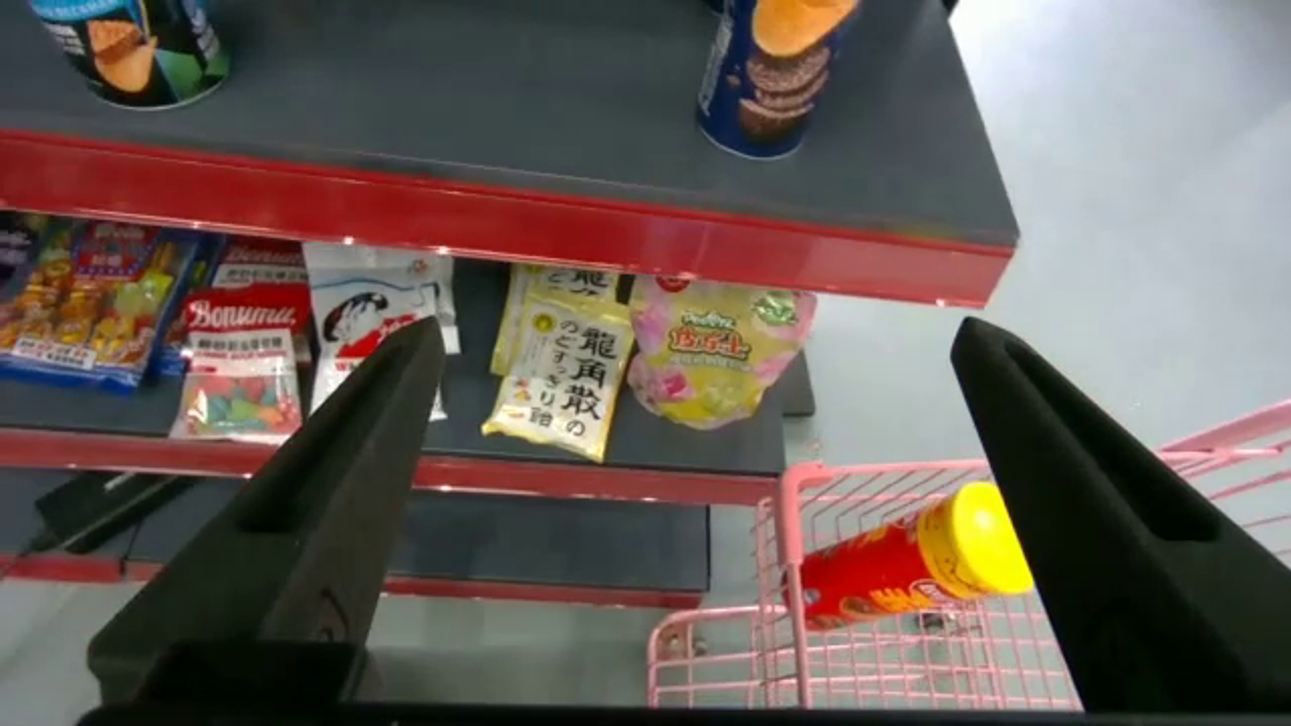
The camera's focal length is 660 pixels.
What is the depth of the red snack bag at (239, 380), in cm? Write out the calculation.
True span ≈ 16.2 cm
Endpoints: (235, 438), (246, 288)
Span in the image = √((246 − 235)² + (438 − 288)²) = 150 px
Depth = focal length × true span ÷ span in the image = 660 × 16.2 ÷ 150 = 71.3 cm
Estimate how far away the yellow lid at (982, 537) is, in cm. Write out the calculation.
True span ≈ 6.5 cm
Endpoints: (965, 487), (1002, 593)
Span in the image = √((1002 − 965)² + (593 − 487)²) = 112 px
Depth = focal length × true span ÷ span in the image = 660 × 6.5 ÷ 112 = 38.3 cm
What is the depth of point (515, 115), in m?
0.367
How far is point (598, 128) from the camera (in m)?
0.372
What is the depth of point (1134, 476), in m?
0.086
